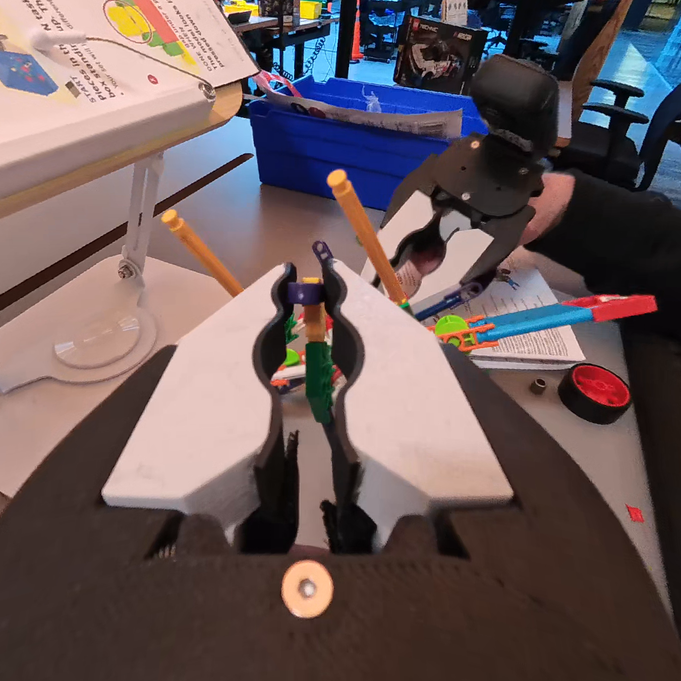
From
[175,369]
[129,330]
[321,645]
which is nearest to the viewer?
[321,645]

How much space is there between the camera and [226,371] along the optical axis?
8.6 cm

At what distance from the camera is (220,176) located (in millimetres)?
553

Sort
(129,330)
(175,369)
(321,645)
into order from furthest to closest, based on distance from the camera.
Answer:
(129,330) > (175,369) > (321,645)

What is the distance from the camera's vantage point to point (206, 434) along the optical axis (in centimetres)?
7.3

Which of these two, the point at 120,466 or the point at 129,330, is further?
the point at 129,330

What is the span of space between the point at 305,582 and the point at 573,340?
0.357m

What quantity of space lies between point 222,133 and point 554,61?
286.8 cm

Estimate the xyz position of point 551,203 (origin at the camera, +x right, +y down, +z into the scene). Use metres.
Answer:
(0.168, -0.113, 0.332)

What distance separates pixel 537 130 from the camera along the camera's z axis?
242 mm

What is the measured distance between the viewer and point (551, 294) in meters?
0.386

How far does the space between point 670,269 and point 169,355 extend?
1.290 ft

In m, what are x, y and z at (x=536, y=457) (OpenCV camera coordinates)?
(0.033, 0.019, 0.074)

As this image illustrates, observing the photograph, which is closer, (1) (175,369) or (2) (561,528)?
(2) (561,528)

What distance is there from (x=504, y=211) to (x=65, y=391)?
0.334 m

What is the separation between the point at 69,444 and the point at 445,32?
196.0cm

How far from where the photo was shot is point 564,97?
1.859m

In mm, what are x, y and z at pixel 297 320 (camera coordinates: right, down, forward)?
(-38, -20, 343)

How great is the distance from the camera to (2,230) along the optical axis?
40.9 centimetres

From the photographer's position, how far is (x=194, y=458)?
0.069m

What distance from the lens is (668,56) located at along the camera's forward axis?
4.918 meters

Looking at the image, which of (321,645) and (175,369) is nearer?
(321,645)

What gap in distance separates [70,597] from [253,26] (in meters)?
3.024
